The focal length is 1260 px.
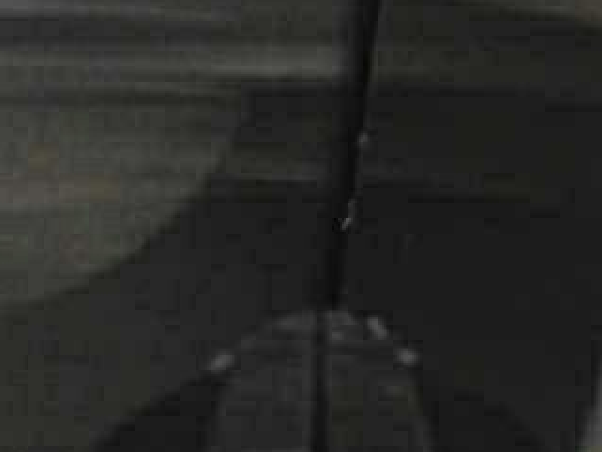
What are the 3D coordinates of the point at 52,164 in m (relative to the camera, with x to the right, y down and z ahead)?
(-0.041, -0.010, 0.210)

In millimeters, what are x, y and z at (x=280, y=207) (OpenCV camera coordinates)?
(-4, -4, 250)

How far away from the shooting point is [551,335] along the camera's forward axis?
0.22 metres

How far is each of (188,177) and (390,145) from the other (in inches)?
1.58

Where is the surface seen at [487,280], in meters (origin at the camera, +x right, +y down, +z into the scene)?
(0.034, 0.010, 0.231)

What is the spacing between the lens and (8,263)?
0.21m

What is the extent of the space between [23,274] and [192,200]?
0.04 metres

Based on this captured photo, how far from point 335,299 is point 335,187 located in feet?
0.09

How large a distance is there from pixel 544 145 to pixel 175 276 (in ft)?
0.24

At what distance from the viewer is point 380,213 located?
249 millimetres

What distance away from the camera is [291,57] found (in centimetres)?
23.5

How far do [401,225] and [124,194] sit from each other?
56 millimetres

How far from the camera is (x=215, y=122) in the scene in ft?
0.75

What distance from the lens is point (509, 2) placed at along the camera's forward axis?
213mm

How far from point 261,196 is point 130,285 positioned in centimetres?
3.2

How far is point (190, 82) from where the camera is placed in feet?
0.73

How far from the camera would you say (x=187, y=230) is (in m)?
0.24

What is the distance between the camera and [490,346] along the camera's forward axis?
9.24 inches
